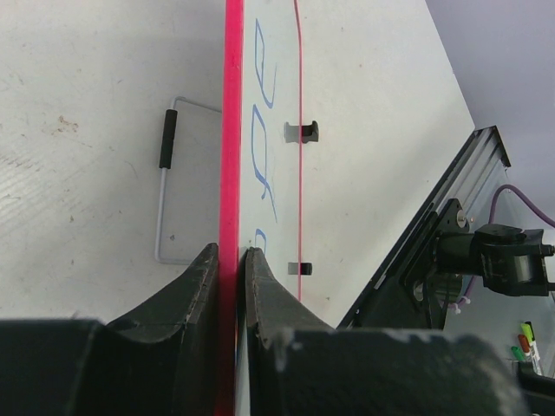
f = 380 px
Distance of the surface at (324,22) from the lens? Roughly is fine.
about 48 cm

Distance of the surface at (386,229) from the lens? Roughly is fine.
about 53 cm

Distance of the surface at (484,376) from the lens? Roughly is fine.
about 3 cm

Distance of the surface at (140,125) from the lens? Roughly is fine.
about 32 cm

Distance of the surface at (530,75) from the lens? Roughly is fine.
about 66 cm

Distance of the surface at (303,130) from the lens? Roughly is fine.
about 41 cm

